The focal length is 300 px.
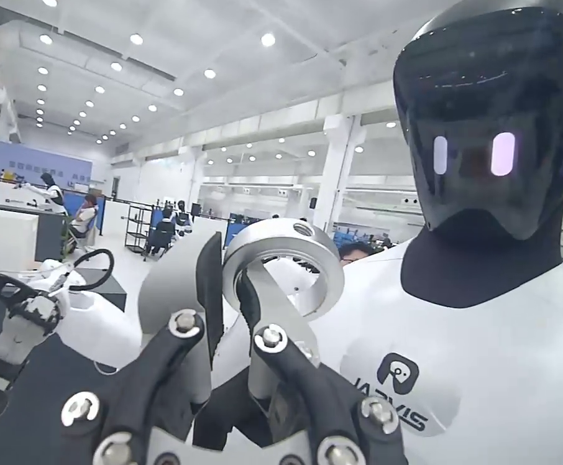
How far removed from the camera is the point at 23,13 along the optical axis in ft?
14.971

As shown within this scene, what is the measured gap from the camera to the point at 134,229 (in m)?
6.154

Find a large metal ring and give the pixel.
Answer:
[323,266]

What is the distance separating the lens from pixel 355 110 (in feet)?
19.309

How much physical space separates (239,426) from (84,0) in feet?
20.544

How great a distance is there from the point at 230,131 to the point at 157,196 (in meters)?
2.385

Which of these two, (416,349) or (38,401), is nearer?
(416,349)

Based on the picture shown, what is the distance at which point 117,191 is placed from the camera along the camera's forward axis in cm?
677.4

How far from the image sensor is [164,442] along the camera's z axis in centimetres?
5.7

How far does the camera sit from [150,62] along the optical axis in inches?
229.90

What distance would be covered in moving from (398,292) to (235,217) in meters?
7.222

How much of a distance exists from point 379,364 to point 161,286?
0.804 ft

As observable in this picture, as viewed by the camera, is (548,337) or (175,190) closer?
(548,337)

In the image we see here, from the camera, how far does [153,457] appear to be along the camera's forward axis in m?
0.054

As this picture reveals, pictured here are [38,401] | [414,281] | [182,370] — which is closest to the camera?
[182,370]

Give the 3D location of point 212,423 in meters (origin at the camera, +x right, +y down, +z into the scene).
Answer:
(-0.275, 0.784, 1.120)

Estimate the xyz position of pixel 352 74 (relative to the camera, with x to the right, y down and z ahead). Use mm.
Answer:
(1235, -2785, 5705)

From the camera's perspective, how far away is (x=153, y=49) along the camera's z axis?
17.991 ft
